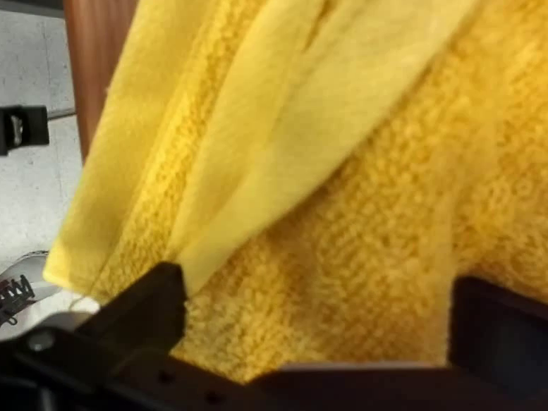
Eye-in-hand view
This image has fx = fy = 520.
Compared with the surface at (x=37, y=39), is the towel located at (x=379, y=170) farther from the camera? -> no
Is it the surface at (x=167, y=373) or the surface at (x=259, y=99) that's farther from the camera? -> surface at (x=259, y=99)
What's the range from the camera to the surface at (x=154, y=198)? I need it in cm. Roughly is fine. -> 13
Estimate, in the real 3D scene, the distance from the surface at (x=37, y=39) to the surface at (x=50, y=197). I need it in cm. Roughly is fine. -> 29
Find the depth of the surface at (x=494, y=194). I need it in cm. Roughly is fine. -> 13
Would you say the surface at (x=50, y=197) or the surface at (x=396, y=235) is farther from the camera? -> surface at (x=50, y=197)
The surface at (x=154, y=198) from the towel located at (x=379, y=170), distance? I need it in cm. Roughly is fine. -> 6
